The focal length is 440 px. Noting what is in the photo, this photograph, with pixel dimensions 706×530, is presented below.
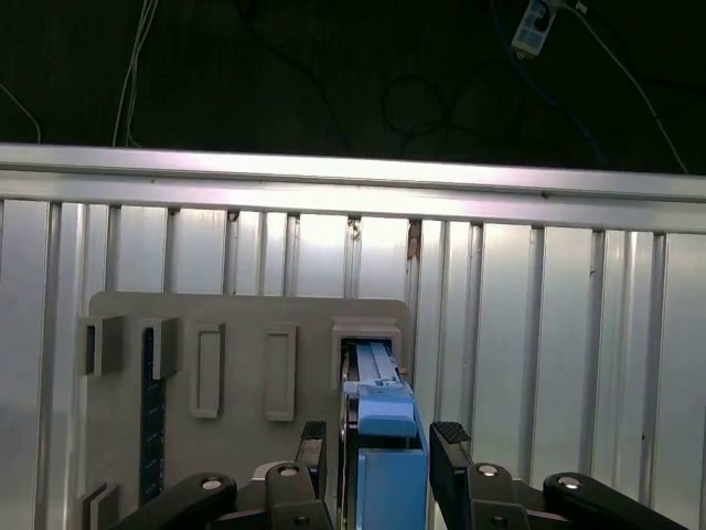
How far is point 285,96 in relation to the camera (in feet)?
3.69

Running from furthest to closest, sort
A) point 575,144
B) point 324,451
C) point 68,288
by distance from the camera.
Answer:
point 575,144
point 68,288
point 324,451

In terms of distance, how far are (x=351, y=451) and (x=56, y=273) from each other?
25.9 centimetres

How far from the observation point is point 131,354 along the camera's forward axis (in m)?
0.28

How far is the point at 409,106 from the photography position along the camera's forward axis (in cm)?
111.6

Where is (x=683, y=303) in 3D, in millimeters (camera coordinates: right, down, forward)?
(218, 21, 284)

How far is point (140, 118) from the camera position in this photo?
1140mm

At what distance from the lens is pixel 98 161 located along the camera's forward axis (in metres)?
0.29

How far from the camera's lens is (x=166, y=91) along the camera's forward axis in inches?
44.76

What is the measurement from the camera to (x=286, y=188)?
28.9 centimetres

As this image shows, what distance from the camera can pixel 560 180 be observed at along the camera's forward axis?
0.926 ft

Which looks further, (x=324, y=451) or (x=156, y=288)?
(x=156, y=288)

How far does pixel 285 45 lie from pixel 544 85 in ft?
2.21

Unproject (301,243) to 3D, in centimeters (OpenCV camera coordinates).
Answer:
(-3.2, -1.8, 28.8)

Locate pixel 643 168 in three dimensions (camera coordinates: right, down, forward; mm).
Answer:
(752, -265, 1112)

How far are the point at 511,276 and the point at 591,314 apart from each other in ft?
0.20

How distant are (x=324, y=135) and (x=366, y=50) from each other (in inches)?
9.59

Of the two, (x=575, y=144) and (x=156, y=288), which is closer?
(x=156, y=288)

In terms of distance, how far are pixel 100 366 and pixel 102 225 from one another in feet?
0.31

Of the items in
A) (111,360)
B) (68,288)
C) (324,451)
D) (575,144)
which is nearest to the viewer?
(324,451)

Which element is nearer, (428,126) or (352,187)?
(352,187)

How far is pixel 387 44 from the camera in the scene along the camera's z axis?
43.92 inches

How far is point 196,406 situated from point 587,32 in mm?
1294
